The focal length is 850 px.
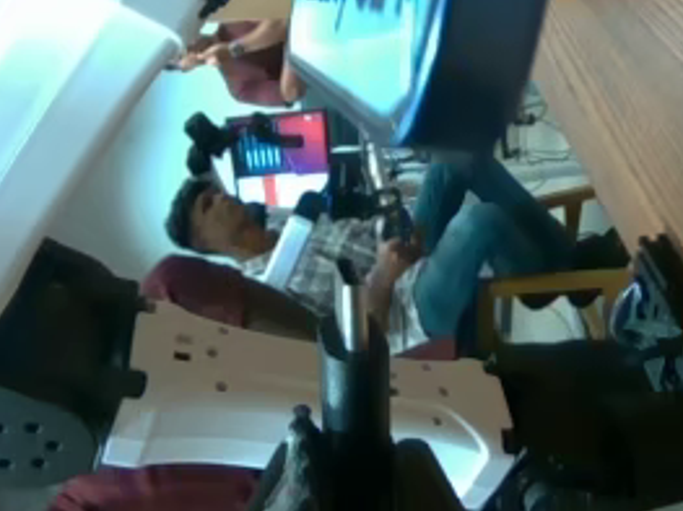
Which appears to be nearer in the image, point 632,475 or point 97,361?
point 97,361

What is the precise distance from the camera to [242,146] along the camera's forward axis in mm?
2794

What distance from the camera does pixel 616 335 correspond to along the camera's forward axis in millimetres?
601

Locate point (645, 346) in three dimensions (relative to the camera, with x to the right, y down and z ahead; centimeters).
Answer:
(20.1, 5.9, 55.6)

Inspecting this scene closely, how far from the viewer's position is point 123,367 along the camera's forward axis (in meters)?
0.371

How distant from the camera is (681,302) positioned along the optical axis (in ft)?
1.775

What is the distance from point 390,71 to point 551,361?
457 millimetres

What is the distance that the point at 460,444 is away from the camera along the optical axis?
42.6 centimetres

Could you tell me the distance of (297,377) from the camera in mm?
406

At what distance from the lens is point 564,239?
209.2 centimetres

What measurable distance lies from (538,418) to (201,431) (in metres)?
0.179

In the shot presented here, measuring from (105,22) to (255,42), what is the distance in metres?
3.264

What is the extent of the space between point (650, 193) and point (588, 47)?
6.44 inches

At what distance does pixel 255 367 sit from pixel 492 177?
178.4cm

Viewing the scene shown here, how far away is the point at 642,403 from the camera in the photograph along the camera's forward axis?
485mm

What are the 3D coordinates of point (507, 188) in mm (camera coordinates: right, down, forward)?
(419, -171, 2096)

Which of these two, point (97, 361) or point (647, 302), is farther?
point (647, 302)

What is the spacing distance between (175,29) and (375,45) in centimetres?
20.1

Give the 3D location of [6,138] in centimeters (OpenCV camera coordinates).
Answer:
(-10.9, -3.8, 27.7)

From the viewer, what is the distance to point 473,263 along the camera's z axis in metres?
2.021

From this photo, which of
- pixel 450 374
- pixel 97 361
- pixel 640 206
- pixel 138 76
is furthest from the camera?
pixel 640 206

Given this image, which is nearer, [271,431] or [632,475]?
[271,431]

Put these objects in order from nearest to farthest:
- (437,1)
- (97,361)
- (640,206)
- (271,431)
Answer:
(437,1) → (97,361) → (271,431) → (640,206)
